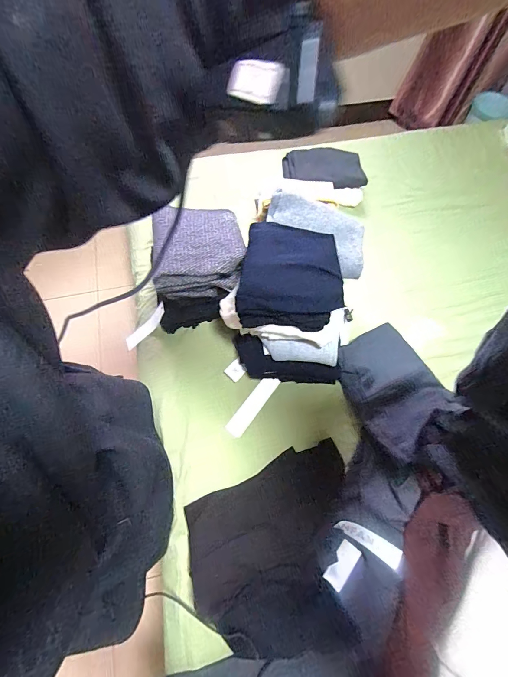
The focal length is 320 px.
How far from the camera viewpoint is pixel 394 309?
3.430 ft

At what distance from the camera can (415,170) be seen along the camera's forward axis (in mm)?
1242

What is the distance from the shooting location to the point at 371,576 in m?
0.719

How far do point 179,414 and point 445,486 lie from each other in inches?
25.86

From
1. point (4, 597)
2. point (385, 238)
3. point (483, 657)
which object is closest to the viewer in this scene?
point (4, 597)

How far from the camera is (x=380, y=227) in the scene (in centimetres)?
112.4

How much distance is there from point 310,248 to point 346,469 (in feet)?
1.843

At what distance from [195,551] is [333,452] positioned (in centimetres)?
40.1

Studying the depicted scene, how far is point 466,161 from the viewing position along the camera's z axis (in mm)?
1228

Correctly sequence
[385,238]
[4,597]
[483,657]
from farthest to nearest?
1. [385,238]
2. [483,657]
3. [4,597]

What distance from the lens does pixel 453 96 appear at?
157.8 cm

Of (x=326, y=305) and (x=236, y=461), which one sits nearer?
(x=326, y=305)

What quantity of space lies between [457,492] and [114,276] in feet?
4.246

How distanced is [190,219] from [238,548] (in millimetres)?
806

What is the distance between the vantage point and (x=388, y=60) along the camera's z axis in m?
1.595

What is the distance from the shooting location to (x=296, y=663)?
647 millimetres

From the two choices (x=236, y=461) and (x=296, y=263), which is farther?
(x=236, y=461)

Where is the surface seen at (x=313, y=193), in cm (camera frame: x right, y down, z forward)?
(19.4, -47.6, 105.9)

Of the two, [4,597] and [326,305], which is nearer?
[4,597]

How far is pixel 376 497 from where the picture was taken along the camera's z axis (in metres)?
0.787

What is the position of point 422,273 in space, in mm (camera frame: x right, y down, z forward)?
(557, -216, 1070)

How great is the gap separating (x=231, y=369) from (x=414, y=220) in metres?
0.847

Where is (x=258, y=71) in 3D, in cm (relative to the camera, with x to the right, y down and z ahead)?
(0.2, -11.3, 13.7)
